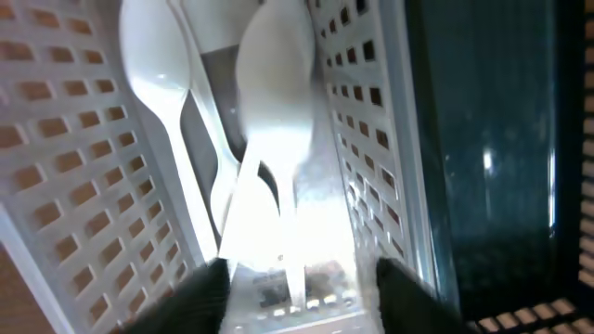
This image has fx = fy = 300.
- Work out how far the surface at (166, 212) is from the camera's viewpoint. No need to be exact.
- About 17 cm from the camera.
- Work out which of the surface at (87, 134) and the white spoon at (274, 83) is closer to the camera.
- The surface at (87, 134) is the nearer one.
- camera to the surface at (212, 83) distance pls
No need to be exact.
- Somewhere near 16 cm.
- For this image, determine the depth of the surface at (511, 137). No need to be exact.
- Somewhere near 18 cm.
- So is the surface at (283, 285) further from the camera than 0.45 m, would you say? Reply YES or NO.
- NO.
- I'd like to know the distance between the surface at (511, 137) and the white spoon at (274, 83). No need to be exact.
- I'd say 14 cm.
